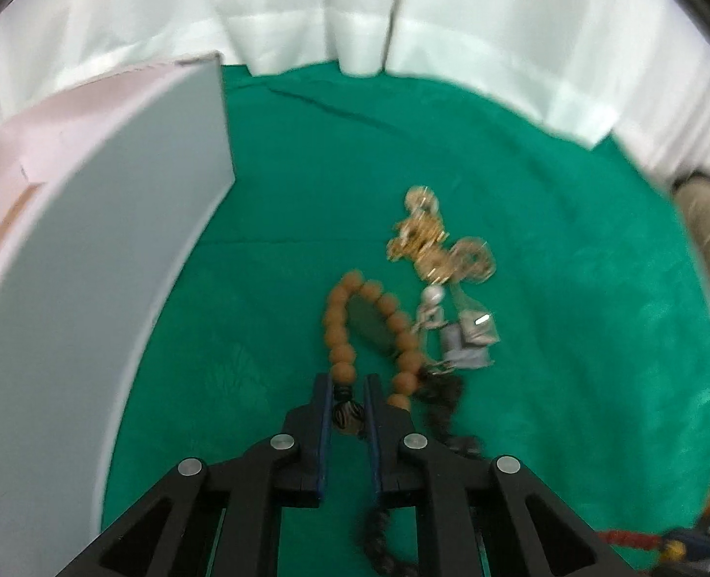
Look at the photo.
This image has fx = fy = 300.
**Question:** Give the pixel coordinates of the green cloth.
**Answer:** (569, 276)

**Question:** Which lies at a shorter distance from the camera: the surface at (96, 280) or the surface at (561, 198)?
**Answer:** the surface at (96, 280)

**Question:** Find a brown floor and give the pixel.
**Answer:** can't see any brown floor

